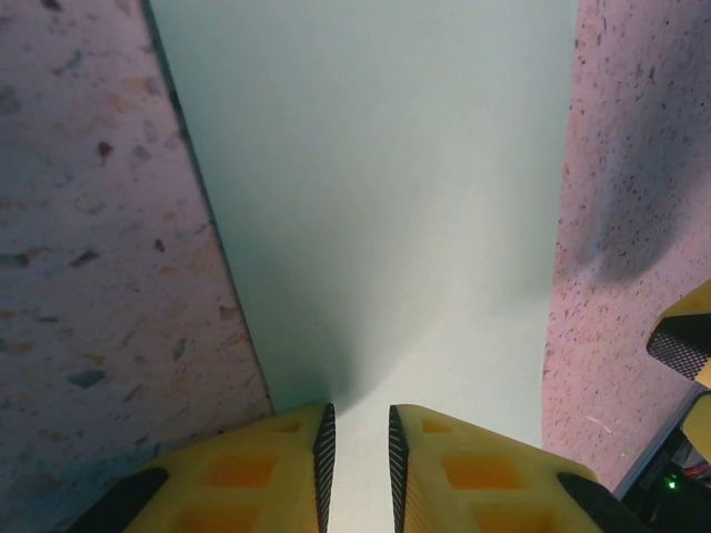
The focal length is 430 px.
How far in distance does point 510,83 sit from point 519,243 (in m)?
0.044

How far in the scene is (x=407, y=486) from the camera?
7.0 cm

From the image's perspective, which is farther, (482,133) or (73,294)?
(482,133)

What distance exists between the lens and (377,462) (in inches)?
4.39

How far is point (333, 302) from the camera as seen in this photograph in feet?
0.277

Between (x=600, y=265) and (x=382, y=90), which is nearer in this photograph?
(x=382, y=90)

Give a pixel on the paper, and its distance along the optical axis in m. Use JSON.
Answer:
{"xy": [388, 200], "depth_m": 0.085}

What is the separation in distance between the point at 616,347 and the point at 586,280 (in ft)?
0.237

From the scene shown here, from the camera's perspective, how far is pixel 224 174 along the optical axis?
6.3 centimetres

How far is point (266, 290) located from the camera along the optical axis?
7.4cm

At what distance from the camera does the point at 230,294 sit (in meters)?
0.070

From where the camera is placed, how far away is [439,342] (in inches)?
4.38

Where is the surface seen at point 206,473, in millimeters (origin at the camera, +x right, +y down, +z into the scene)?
(-22, 30, 63)

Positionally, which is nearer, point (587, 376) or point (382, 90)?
point (382, 90)

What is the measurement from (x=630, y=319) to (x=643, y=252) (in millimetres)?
37

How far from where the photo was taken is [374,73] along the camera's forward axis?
2.91 inches

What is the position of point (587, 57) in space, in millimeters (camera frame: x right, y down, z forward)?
(61, -55, 112)

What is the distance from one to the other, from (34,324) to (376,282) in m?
0.057
